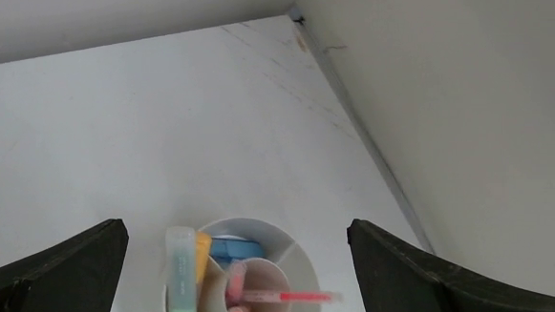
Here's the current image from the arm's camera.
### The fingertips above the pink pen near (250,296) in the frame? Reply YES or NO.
YES

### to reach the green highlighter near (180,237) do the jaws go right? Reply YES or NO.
NO

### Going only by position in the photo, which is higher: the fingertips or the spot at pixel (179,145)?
The spot at pixel (179,145)

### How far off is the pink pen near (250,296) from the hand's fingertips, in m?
About 0.194 m

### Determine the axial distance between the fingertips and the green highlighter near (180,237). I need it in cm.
About 7.5 cm

